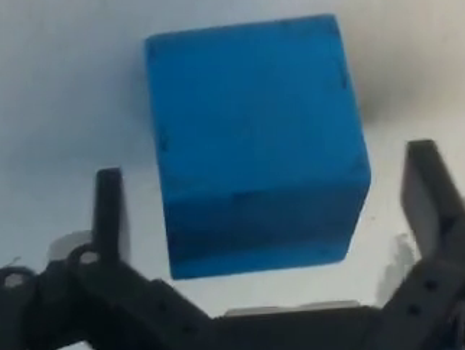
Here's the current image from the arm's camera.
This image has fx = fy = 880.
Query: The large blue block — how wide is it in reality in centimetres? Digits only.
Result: 4.9
